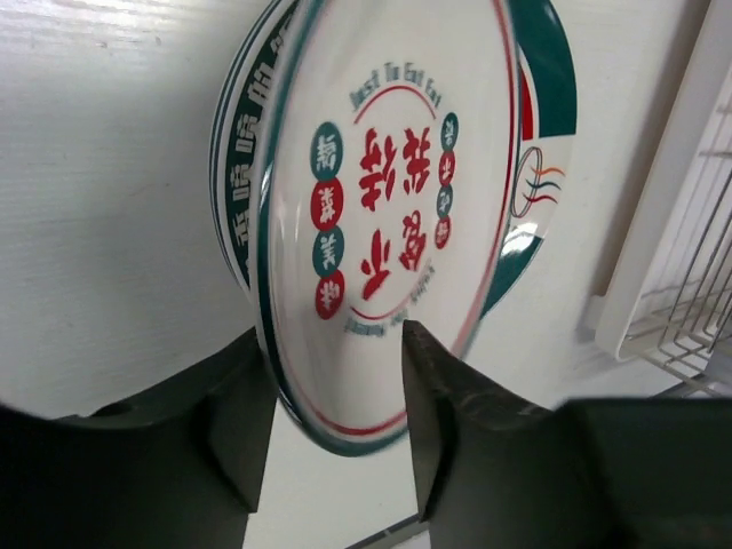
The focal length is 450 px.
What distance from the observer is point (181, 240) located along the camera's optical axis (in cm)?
19.8

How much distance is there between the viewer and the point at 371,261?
15.8 centimetres

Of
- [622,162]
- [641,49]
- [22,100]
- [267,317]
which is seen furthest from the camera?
[622,162]

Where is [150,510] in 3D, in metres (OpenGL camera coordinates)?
(-0.029, -0.033, -0.063)

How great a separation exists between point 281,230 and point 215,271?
105 millimetres

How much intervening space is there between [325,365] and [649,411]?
11.7 cm

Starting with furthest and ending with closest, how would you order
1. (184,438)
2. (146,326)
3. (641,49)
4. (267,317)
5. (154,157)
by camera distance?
(641,49) → (146,326) → (154,157) → (267,317) → (184,438)

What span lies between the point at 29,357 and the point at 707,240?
1.793 feet

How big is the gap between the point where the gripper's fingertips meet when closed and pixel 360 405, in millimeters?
30

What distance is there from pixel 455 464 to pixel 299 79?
9.5 cm

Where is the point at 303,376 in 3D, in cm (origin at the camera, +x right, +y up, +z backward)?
(-1.6, -2.9, -13.4)

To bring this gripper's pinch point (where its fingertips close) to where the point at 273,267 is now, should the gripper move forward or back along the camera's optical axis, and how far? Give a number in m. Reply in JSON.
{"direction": "back", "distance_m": 0.032}

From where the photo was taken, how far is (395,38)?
0.452ft

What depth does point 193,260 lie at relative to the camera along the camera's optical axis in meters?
0.20

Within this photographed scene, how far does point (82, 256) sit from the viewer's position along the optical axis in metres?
0.18

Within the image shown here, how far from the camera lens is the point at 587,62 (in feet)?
0.90

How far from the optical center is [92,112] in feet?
0.54

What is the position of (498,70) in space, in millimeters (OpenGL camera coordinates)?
(59, 88, -188)

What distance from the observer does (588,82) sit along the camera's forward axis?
11.12 inches

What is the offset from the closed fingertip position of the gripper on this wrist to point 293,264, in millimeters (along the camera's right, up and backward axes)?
(-13, 21, 24)

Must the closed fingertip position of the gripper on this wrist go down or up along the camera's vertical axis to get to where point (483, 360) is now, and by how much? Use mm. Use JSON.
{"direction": "down", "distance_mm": 47}

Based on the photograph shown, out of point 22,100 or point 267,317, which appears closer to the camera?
point 267,317

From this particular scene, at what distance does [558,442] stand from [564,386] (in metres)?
0.45

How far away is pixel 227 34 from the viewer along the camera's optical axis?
6.86 inches

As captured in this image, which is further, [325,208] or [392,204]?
[392,204]

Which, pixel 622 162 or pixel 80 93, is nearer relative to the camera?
pixel 80 93

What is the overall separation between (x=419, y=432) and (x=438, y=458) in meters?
0.03
